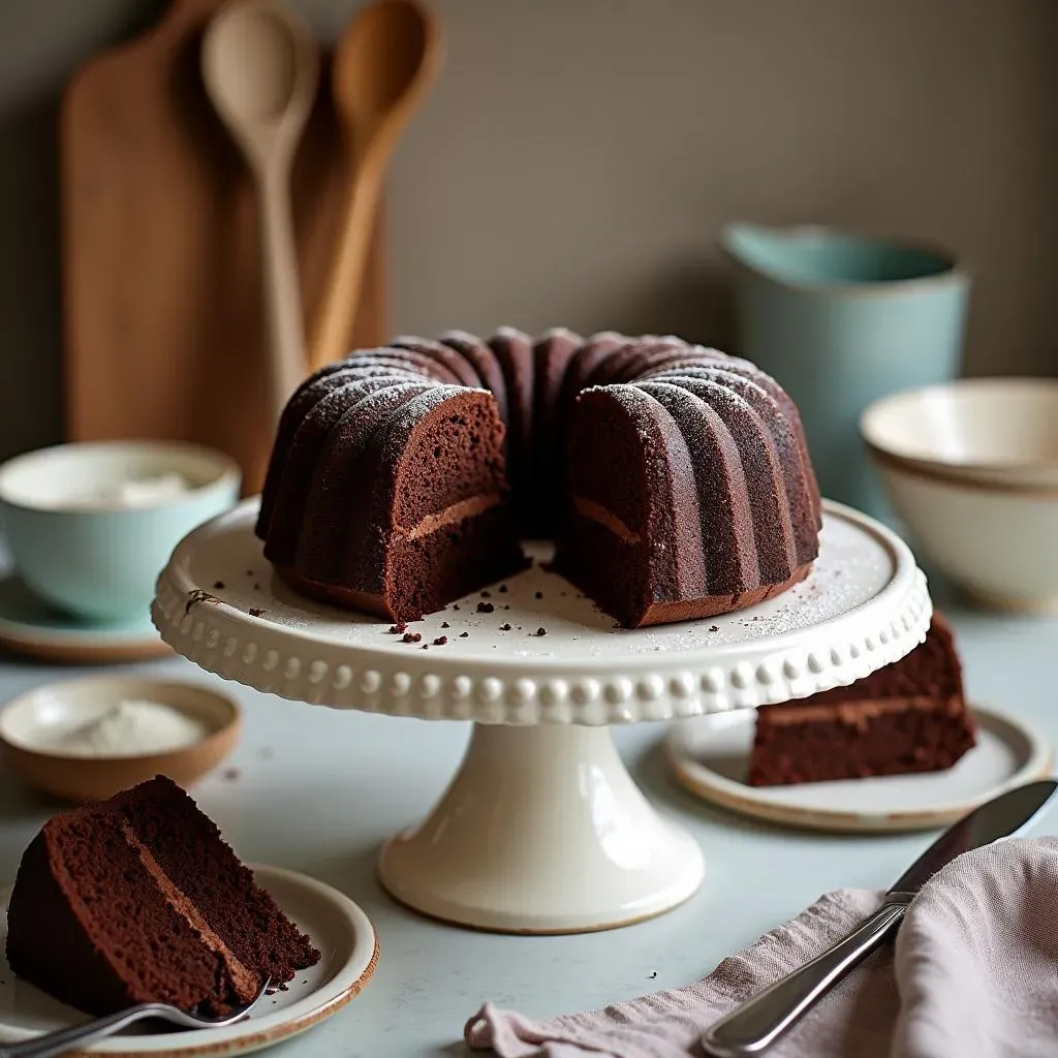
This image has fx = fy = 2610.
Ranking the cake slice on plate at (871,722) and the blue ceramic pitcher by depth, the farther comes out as the blue ceramic pitcher.
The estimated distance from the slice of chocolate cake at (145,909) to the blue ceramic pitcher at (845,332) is 604 mm.
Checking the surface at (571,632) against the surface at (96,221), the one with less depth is the surface at (571,632).
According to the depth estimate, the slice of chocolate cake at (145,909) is 911 mm from the camera.
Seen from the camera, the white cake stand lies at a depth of 886 mm.
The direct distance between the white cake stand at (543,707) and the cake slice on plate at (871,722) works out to 252 mm.
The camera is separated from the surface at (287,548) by 973 mm.
